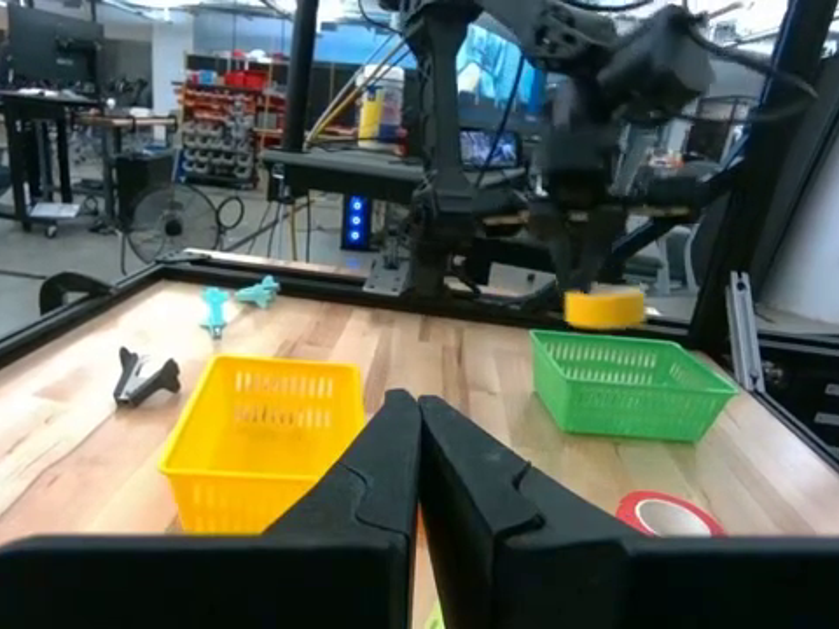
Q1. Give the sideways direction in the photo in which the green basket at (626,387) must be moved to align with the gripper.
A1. Left

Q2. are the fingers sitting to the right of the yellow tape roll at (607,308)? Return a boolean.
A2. False

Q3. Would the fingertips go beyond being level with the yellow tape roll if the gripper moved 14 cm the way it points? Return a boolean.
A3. False

